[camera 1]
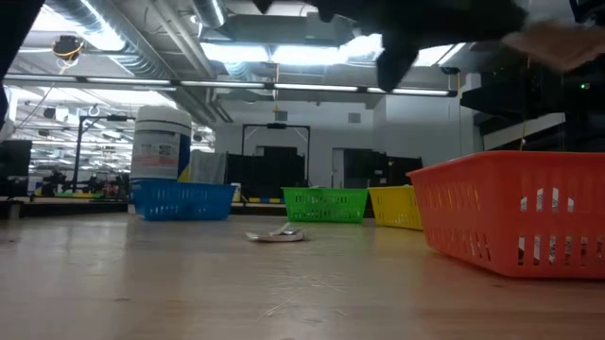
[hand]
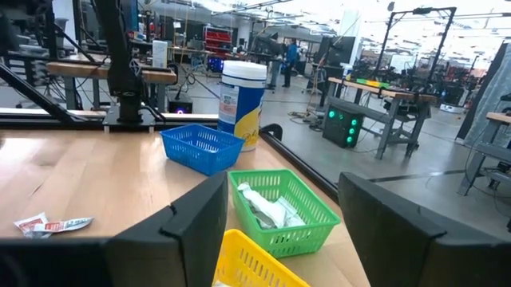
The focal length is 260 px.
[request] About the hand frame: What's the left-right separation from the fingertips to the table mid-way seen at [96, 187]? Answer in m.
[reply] 0.281 metres left
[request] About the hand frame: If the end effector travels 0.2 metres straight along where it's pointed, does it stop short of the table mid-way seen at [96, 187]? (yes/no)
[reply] Yes
